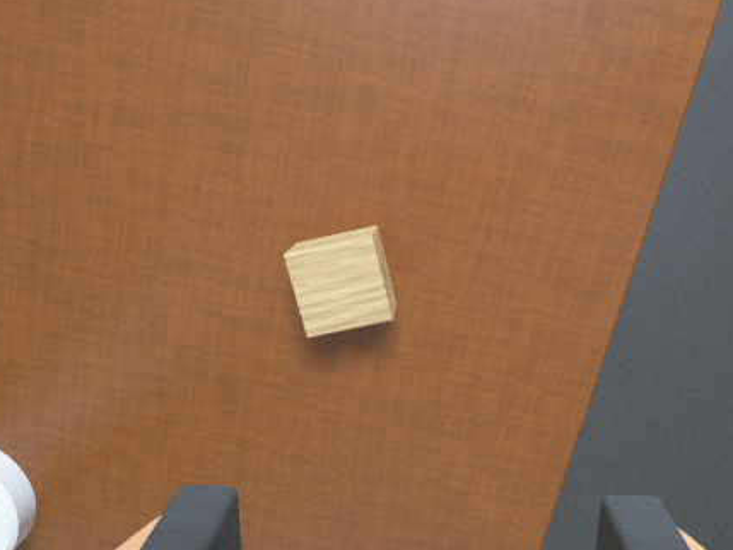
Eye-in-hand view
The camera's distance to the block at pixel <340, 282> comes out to 12.3 inches.
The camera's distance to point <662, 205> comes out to 38.5 inches.
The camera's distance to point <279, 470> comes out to 15.1 inches.
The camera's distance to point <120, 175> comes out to 13.5 inches.
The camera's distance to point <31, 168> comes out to 13.7 inches.
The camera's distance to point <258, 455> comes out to 15.0 inches.
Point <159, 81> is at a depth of 12.8 inches.
